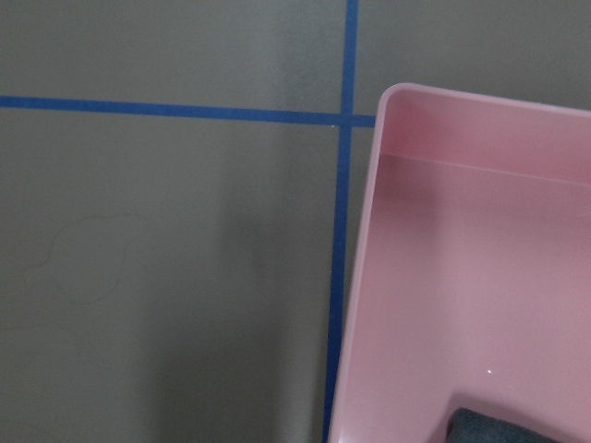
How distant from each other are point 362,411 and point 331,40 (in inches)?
11.68

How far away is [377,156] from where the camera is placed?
0.240m

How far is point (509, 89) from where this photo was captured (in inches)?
13.74

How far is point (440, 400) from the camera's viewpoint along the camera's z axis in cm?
31.5

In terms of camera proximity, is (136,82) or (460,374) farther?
(136,82)

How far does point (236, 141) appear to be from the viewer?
0.349m

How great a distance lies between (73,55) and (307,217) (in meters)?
0.244

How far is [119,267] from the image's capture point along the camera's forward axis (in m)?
0.339

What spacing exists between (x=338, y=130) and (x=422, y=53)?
0.097 meters

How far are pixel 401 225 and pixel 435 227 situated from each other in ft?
0.087

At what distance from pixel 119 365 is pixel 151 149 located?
17.2 cm

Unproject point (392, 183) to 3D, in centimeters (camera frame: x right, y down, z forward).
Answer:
(7.6, -2.9, 33.9)

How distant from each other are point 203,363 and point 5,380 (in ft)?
0.512

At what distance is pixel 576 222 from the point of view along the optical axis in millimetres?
331

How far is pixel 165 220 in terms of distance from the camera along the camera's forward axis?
1.124 feet

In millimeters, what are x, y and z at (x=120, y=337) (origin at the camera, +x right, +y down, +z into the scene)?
(-137, 91, 331)

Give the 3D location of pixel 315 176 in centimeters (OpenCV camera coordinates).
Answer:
(1.5, -3.5, 34.4)

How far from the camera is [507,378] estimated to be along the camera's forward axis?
316 mm

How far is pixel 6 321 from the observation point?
13.21 inches

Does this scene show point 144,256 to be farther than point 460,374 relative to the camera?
Yes

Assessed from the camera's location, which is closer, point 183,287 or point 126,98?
point 183,287
